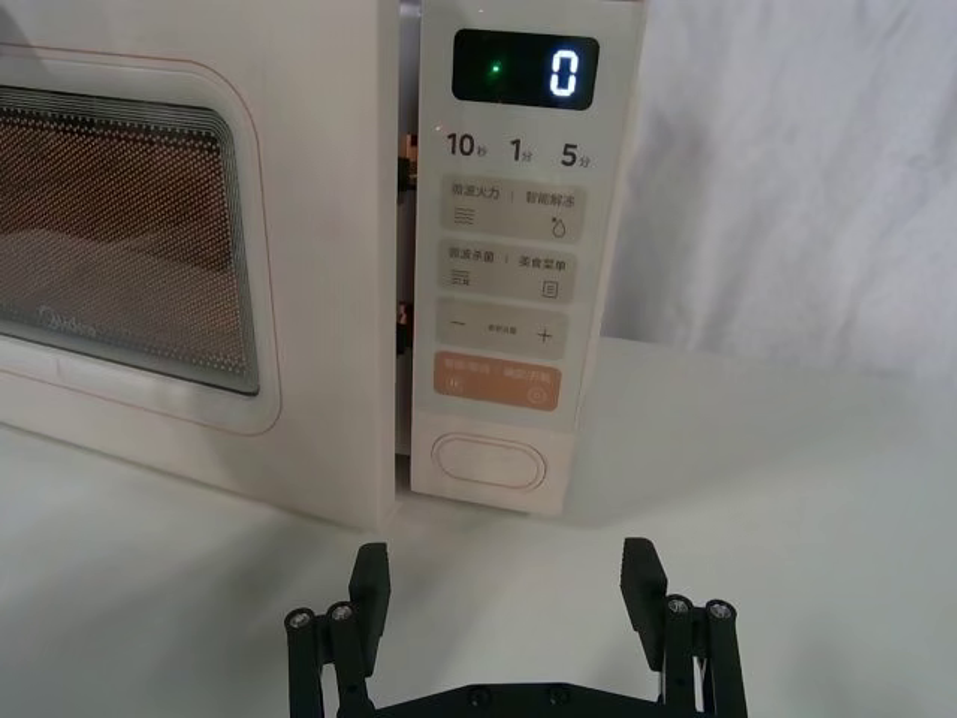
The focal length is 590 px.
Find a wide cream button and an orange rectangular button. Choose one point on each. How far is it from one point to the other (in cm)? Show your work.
Wide cream button: pixel (491, 459), depth ≈ 29.3 cm
Orange rectangular button: pixel (497, 379), depth ≈ 27.2 cm
Difference across the image ≈ 4.1 cm
Depth difference = 29.3 - 27.2 = 2.1 cm
Straight-line distance = sqrt(difference across the image^2 + depth difference^2) = sqrt(4.1^2 + 2.1^2) = 4.6 cm
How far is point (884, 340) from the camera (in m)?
0.574
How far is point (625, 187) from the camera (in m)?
0.568
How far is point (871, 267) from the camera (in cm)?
55.0
